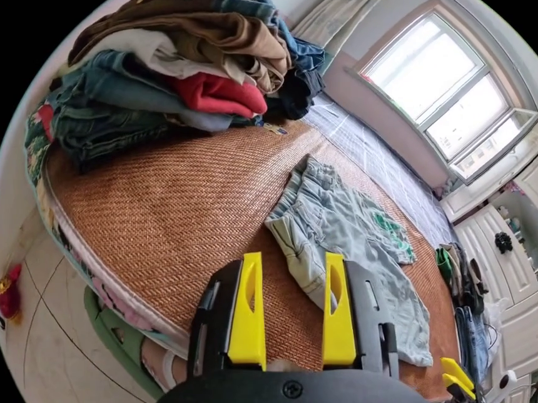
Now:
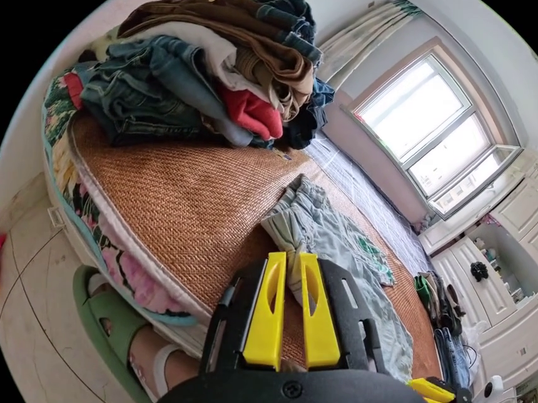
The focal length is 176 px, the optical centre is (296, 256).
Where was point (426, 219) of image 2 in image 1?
[447, 184]
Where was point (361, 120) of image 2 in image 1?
[369, 81]
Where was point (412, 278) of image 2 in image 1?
[433, 252]
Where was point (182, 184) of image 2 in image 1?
[148, 197]
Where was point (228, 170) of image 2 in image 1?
[201, 165]
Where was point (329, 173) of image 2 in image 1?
[336, 141]
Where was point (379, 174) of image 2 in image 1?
[394, 136]
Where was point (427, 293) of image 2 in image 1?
[449, 269]
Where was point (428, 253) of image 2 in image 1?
[450, 220]
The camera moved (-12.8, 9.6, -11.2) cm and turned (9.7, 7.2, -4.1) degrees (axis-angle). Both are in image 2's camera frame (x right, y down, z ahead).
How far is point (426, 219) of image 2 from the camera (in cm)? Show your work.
Match in image 1: (447, 184)
Lens distortion: too large to triangulate
Estimated depth ≈ 556.2 cm
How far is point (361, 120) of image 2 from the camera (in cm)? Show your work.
Match in image 1: (369, 81)
Lens distortion: too large to triangulate
Estimated depth ≈ 459.7 cm
